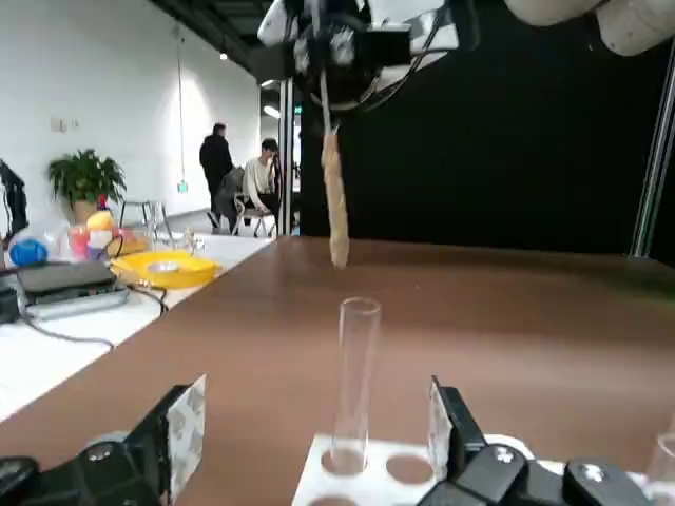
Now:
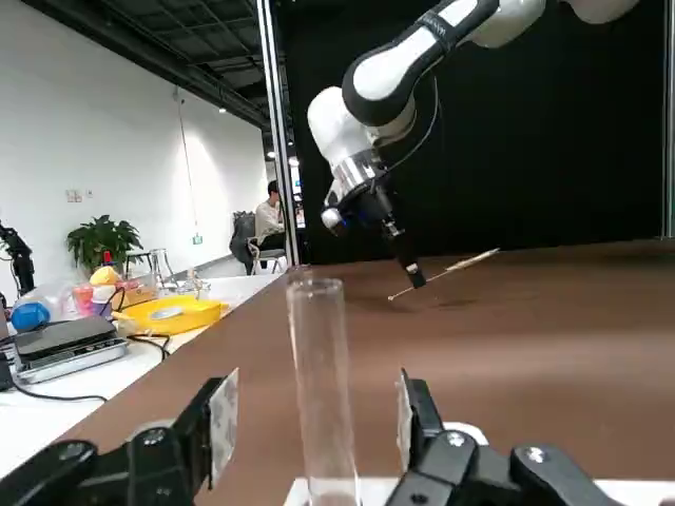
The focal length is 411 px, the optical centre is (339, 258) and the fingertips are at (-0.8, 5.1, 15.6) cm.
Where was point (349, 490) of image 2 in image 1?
[359, 448]
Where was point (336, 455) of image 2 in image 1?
[355, 421]
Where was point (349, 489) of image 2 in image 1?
[360, 447]
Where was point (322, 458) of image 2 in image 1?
[345, 421]
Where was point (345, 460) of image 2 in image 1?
[360, 425]
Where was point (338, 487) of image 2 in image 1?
[351, 444]
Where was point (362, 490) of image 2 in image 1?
[368, 449]
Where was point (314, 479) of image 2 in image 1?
[337, 436]
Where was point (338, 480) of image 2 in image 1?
[353, 439]
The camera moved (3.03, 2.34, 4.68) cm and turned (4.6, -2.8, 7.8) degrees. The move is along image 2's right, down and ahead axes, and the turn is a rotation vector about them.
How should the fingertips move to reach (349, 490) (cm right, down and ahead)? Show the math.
Same point in image 1: (359, 448)
Lens distortion: small
With the camera's turn undone = (359, 448) rotated by (-4.6, 2.8, -7.8) degrees = (410, 485)
Disparity in x = 410 - 349 = 61 px
Pixels from centre = 410 - 339 = 71 px
Depth = (focal length · move right - pixels from centre · move ahead) / disparity = (411 · 3.03 - 71 · 4.68) / 61 = (1245.33 - 332.28) / 61 = 913.05 / 61 = 15.0 cm
Right of the camera = (x - centre x) · depth / focal length = (349 - 339) · 15.0 / 411 = 0.4 cm
Down from the camera = (y - centre y) · depth / focal length = (490 - 258) · 15.0 / 411 = 8.5 cm
From the fingertips = (right, down, depth) - fingertips = (0.4, 8.5, 15.0) - (-0.8, 5.1, 15.6) = (1.2, 3.4, -0.6) cm
Would the fingertips close on that exact spot? no
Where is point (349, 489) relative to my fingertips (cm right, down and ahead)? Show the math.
Same point in image 1: (360, 447)
Lens distortion: small
With the camera's turn undone = (360, 447) rotated by (-4.6, 2.8, -7.8) degrees = (410, 483)
Disparity in x = 410 - 349 = 61 px
Pixels from centre = 410 - 339 = 71 px
Depth = (focal length · move right - pixels from centre · move ahead) / disparity = (411 · 3.03 - 71 · 4.68) / 61 = (1245.33 - 332.28) / 61 = 913.05 / 61 = 15.0 cm
Right of the camera = (x - centre x) · depth / focal length = (349 - 339) · 15.0 / 411 = 0.4 cm
Down from the camera = (y - centre y) · depth / focal length = (489 - 258) · 15.0 / 411 = 8.4 cm
From the fingertips = (right, down, depth) - fingertips = (0.4, 8.4, 15.0) - (-0.8, 5.1, 15.6) = (1.2, 3.3, -0.6) cm
Would the fingertips close on that exact spot? no
